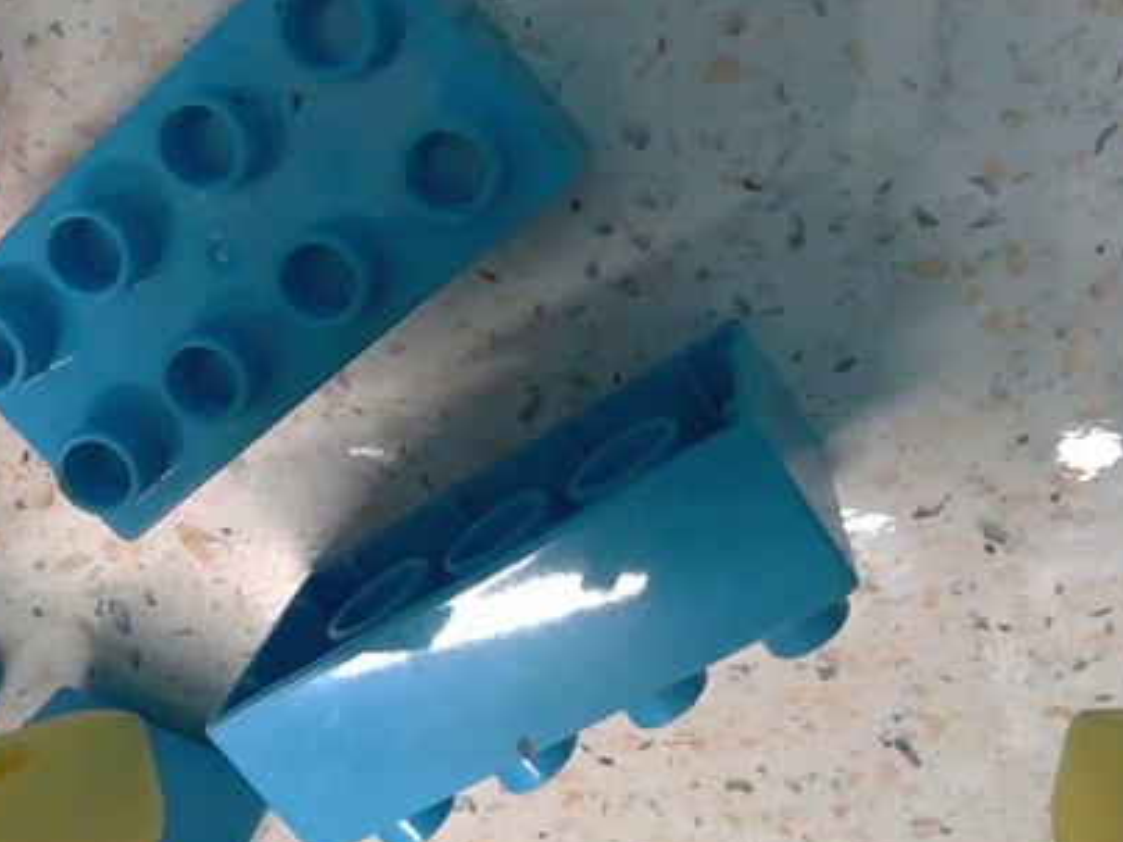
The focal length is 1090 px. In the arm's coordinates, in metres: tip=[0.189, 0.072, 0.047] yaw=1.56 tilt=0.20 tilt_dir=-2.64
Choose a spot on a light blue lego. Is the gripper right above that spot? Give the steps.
Light blue lego: pixel (654, 537)
Spot straight below the gripper: (613, 702)
Error right in the image ~ 0.004 m
Error up in the image ~ 0.017 m
Image right, in the arm's axes = (cos(yaw), sin(yaw)) = (cos(1.56), sin(1.56)) = (0.011, 1.000)
Image up, in the arm's axes = (-sin(yaw), cos(yaw)) = (-1.000, 0.011)
Move = error right * image right + error up * image up = 0.004 * (0.011, 1.000) + 0.017 * (-1.000, 0.011) = (-0.017, 0.004) m
Target = tip + move = (0.189, 0.072) + (-0.017, 0.004) = (0.172, 0.076) m
Distance to move = sqrt((-0.017)**2 + 0.004**2) = 0.017 m
Lined up (within 0.02 m)? 0.017 < 0.02, so yes
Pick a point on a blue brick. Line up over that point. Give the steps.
Blue brick: pixel (351, 134)
Spot straight below the gripper: (613, 702)
Error right in the image ~ -0.025 m
Error up in the image ~ 0.052 m
Image right, in the arm's axes = (cos(yaw), sin(yaw)) = (cos(1.56), sin(1.56)) = (0.011, 1.000)
Image up, in the arm's axes = (-sin(yaw), cos(yaw)) = (-1.000, 0.011)
Move = error right * image right + error up * image up = -0.025 * (0.011, 1.000) + 0.052 * (-1.000, 0.011) = (-0.052, -0.024) m
Target = tip + move = (0.189, 0.072) + (-0.052, -0.024) = (0.137, 0.048) m
Distance to move = sqrt((-0.052)**2 + (-0.024)**2) = 0.057 m
Already lined up (within 0.02 m)? 0.057 >= 0.02, so no
